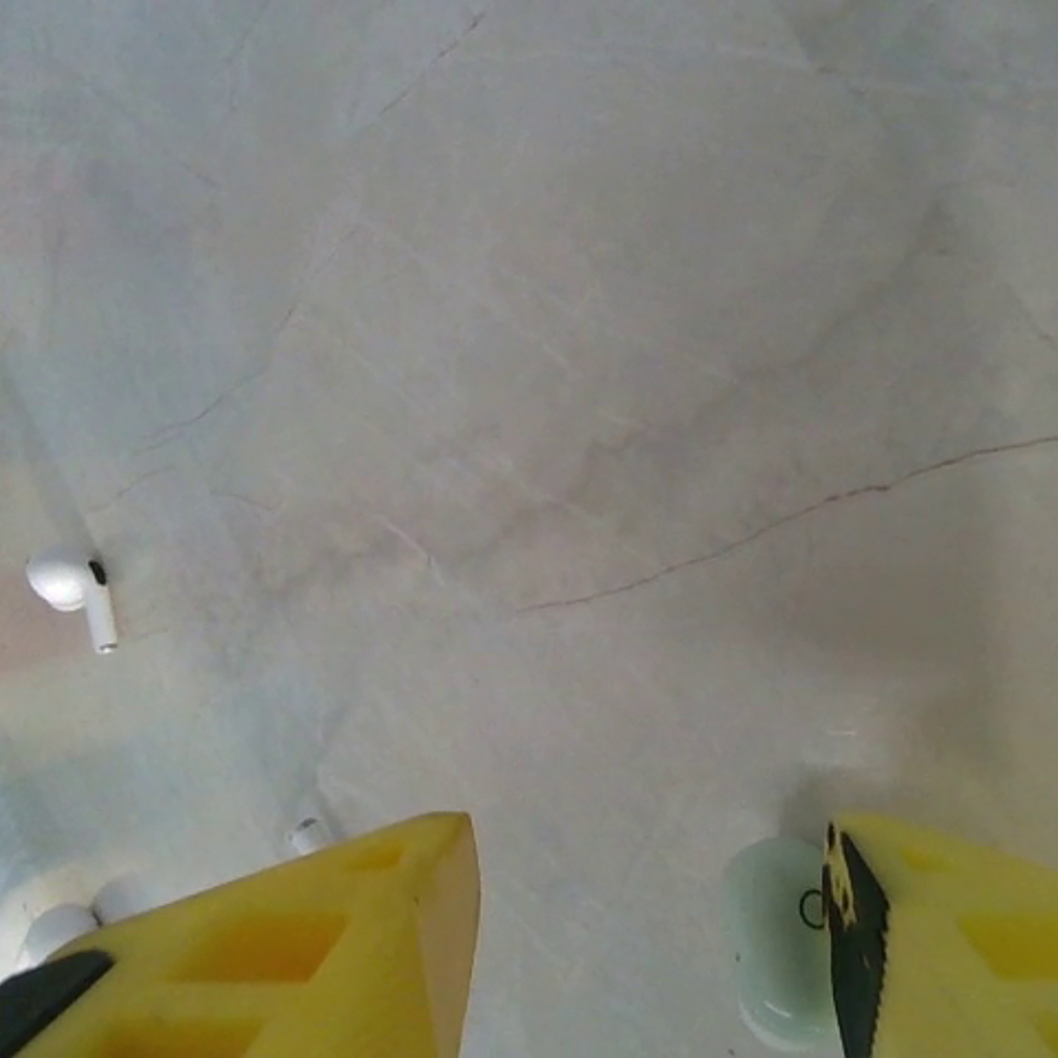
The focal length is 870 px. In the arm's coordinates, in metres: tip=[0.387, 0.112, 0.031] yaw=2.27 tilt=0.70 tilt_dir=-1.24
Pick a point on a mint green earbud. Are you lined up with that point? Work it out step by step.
Mint green earbud: pixel (774, 970)
Where the gripper would land, going straight down: (751, 780)
Offset right in the image ≈ 0.008 m
Offset up in the image ≈ -0.018 m
Image right, in the arm's axes = (cos(yaw), sin(yaw)) = (cos(2.27), sin(2.27)) = (-0.644, 0.765)
Image up, in the arm's axes = (-sin(yaw), cos(yaw)) = (-0.765, -0.644)
Move = offset right × image right + offset up × image up = 0.008 × (-0.644, 0.765) + (-0.018) × (-0.765, -0.644) = (0.009, 0.018) m
New position = tip + move = (0.387, 0.112) + (0.009, 0.018) = (0.396, 0.130) m
Length of the move = √(0.009² + 0.018²) = 0.02012 m
Lined up (within 0.02 m)? 0.02012 ≥ 0.02, so no
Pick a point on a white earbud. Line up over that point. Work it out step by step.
White earbud: pixel (73, 591)
Where the gripper would land, going straight down: (751, 780)
Offset right in the image ≈ -0.213 m
Offset up in the image ≈ -0.012 m (measured in the arm's xy plane; from this camera angle, the point appears above the landing spot)
Image right, in the arm's axes = (cos(yaw), sin(yaw)) = (cos(2.27), sin(2.27)) = (-0.644, 0.765)
Image up, in the arm's axes = (-sin(yaw), cos(yaw)) = (-0.765, -0.644)
Move = offset right × image right + offset up × image up = -0.213 × (-0.644, 0.765) + (-0.012) × (-0.765, -0.644) = (0.146, -0.155) m
New position = tip + move = (0.387, 0.112) + (0.146, -0.155) = (0.533, -0.043) m
Length of the move = √(0.146² + (-0.155)²) = 0.213 m
Lined up to begin with (within 0.02 m)? 0.213 ≥ 0.02, so no
